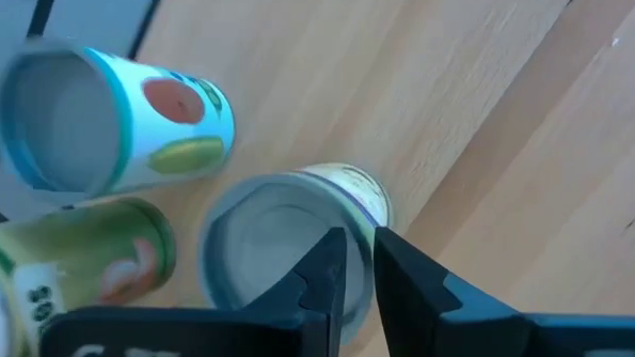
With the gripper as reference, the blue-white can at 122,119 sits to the left.
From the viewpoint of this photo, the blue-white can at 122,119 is 13.1 cm away.
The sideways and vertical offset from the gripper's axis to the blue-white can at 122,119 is 8.8 cm to the left and 3.3 cm up.
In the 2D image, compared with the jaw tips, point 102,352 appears lower.
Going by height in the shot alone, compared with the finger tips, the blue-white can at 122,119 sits higher.
